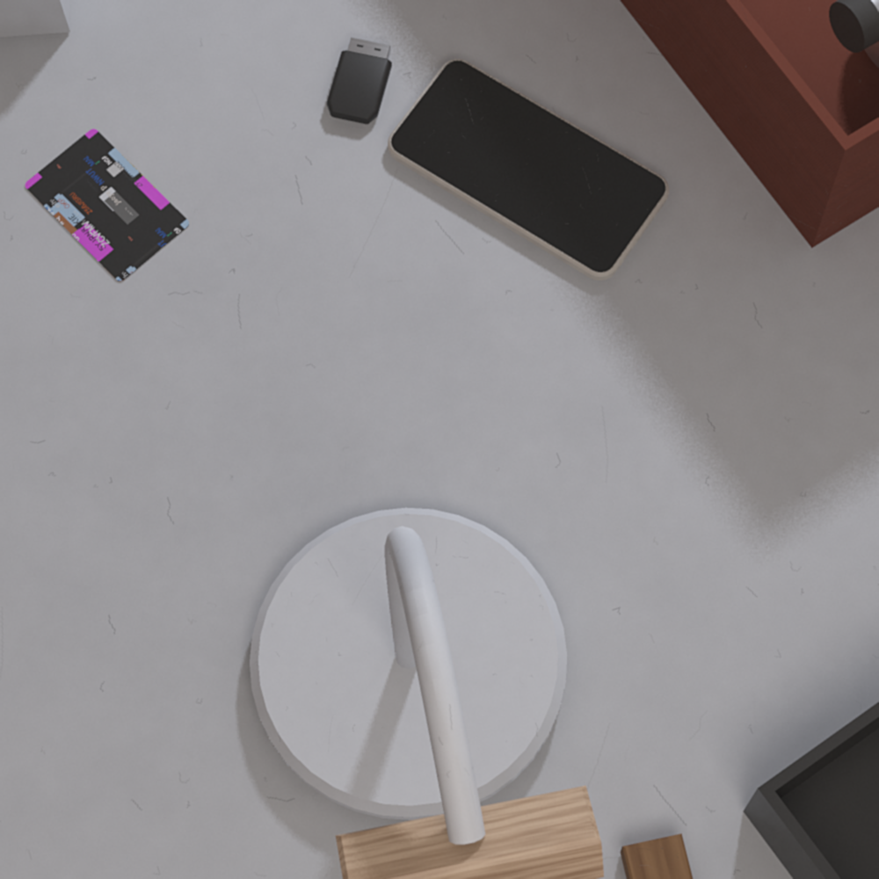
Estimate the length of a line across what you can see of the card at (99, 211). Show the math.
Physical size ≈ 5.3 cm
Edge pixels: (74, 236), (139, 172)
Size in pixels = √((139 - 74)² + (236 - 172)²) = 91 px
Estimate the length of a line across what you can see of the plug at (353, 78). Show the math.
Physical size ≈ 3.0 cm
Edge pixels: (335, 73), (385, 88)
Size in pixels = √((385 - 335)² + (88 - 73)²) = 52 px
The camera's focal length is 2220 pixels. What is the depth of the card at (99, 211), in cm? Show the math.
Depth = focal length · physical size / size in pixels = 2220 · 5.3 / 91 = 129.3 cm
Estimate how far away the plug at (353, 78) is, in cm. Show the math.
Depth = focal length · physical size / size in pixels = 2220 · 3.0 / 52 = 128.1 cm
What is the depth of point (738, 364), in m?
1.235
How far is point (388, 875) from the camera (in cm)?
76.2
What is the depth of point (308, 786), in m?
1.158
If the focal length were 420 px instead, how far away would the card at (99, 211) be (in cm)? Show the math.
Depth = focal length · physical size / size in pixels = 420 · 5.3 / 91 = 24.5 cm
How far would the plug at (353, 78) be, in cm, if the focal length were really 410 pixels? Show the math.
Depth = focal length · physical size / size in pixels = 410 · 3.0 / 52 = 23.7 cm
